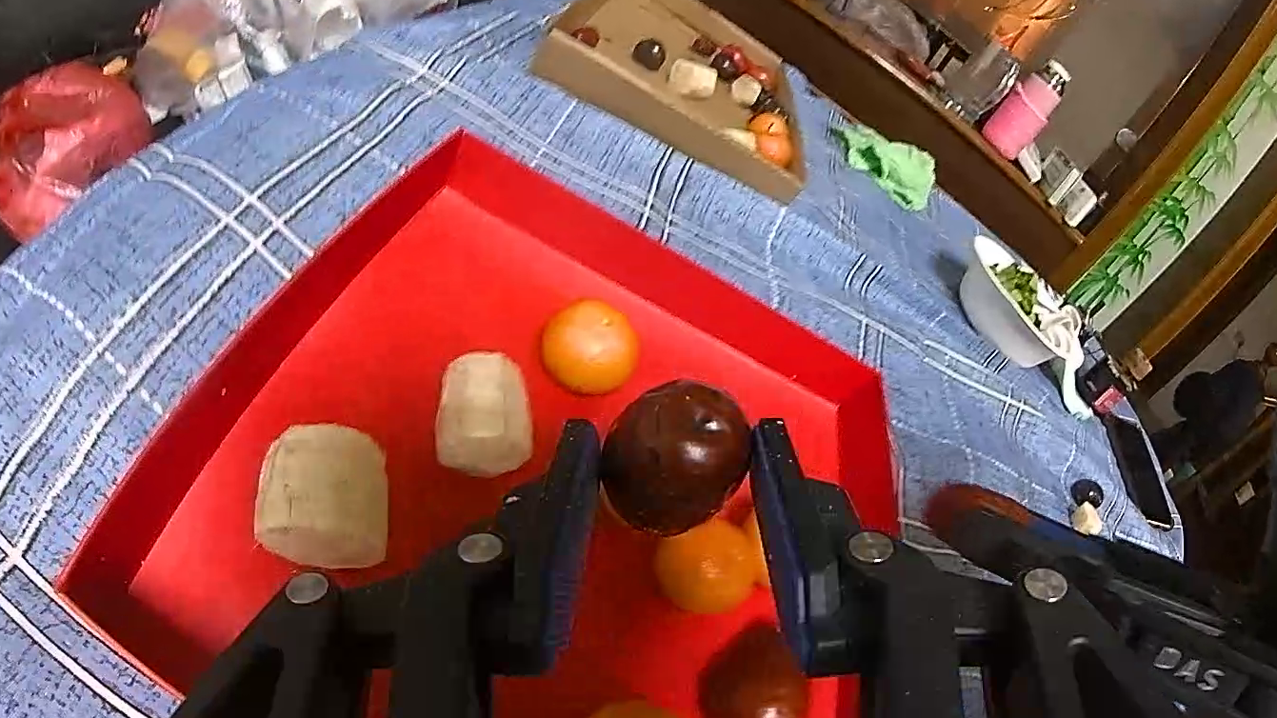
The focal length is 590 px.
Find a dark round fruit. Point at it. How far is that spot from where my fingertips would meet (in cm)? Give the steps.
Where the fingertips would meet: pixel (674, 435), depth ≈ 13.1 cm
Dark round fruit: pixel (675, 456), depth ≈ 10.3 cm
Forward = object depth − fingertip depth = 10.3 − 13.1 = -2.8 cm
Right of the fingertips ≈ 0.0 cm
Down from the fingertips ≈ -0.3 cm
Straight-line distance = √(forward² + right² + down²) = √((-2.8)² + 0.0² + (-0.3)²) = 2.8 cm
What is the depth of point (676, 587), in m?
0.16
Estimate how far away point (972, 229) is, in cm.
68.0
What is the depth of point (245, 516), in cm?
12.0
